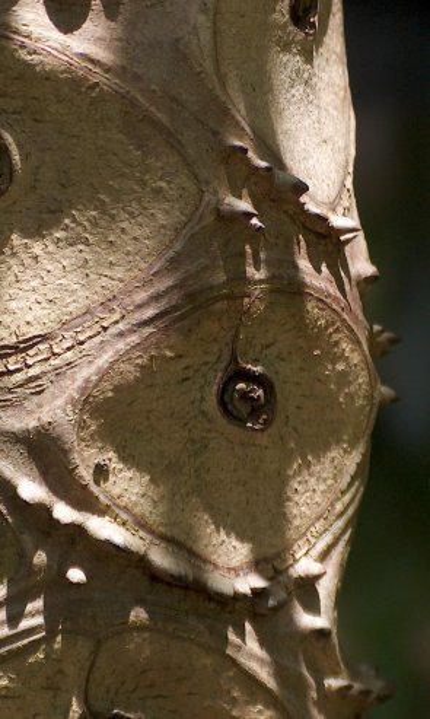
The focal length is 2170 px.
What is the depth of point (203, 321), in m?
0.421
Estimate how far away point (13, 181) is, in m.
0.416
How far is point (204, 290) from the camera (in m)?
0.422
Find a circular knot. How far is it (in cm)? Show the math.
Location: (248, 398)
Endpoints: (235, 369), (263, 429)
Size in pixels = √((263 − 235)² + (429 − 369)²) = 66 px
True size ≈ 1.3 cm
Distance from the camera = focal length × true size ÷ size in pixels = 2170 × 1.3 ÷ 66 = 42.7 cm
